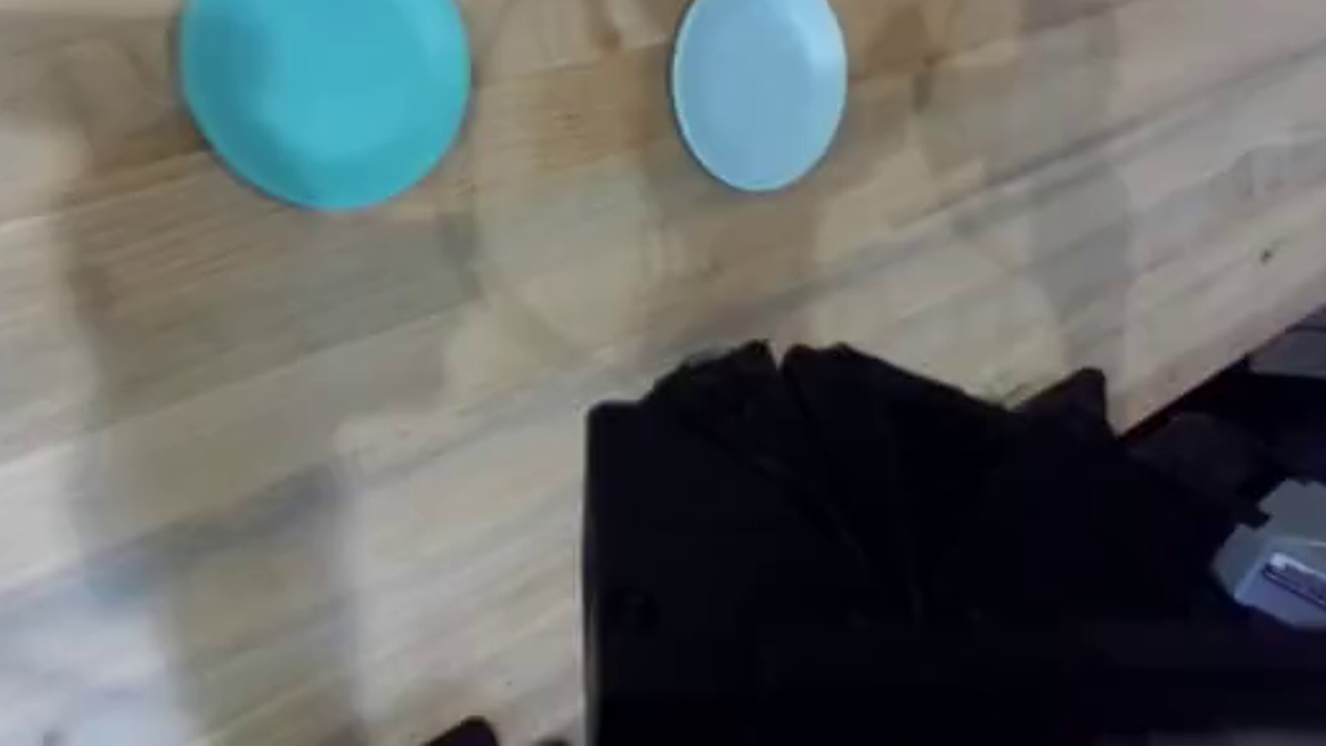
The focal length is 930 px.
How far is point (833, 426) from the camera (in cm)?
16.5
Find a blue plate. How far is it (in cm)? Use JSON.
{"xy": [327, 49], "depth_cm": 37.1}
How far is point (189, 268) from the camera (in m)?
0.359
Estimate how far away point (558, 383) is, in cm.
44.8
